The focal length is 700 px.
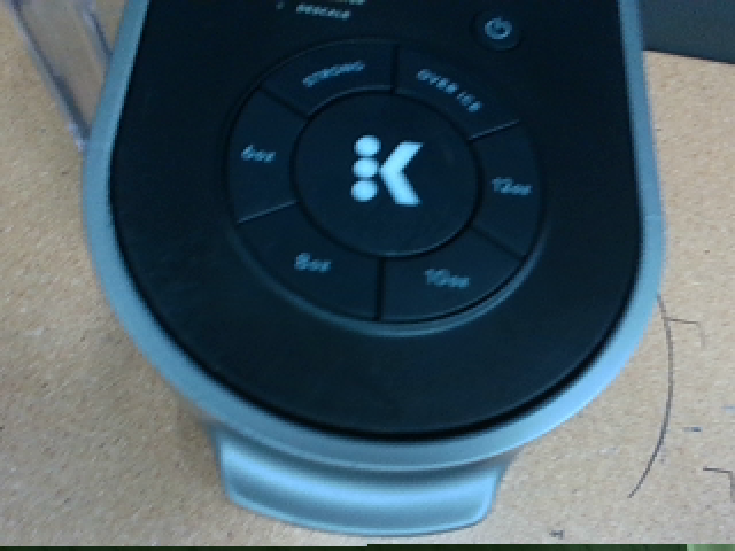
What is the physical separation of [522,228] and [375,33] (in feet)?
0.190

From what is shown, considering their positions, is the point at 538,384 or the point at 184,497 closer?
the point at 538,384

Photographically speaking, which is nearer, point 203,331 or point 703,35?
point 203,331

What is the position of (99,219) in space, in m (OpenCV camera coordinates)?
(-0.055, -0.011, 0.139)

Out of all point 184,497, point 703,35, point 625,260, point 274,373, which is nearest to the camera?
point 274,373

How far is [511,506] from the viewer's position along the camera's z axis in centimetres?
42.8

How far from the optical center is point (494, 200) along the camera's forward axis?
0.154 metres

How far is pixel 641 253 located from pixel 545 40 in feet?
0.188

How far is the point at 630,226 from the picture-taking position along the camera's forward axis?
0.156m

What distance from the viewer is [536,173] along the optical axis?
158 millimetres

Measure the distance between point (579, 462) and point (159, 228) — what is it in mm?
369

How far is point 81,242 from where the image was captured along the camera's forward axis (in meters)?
0.451

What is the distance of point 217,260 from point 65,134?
39.2cm

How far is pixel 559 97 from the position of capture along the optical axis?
166 mm

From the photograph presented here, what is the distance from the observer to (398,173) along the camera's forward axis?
153mm

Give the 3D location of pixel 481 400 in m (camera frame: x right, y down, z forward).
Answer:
(0.020, 0.024, 0.136)

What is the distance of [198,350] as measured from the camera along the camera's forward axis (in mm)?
133

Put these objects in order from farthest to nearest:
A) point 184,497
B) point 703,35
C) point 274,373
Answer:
point 703,35, point 184,497, point 274,373

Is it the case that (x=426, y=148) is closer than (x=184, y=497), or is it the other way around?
(x=426, y=148)

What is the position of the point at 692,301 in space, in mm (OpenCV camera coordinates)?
(219, 19, 495)

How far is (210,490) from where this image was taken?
0.408 m

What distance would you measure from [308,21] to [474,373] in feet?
0.292

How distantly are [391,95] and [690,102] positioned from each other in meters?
0.475
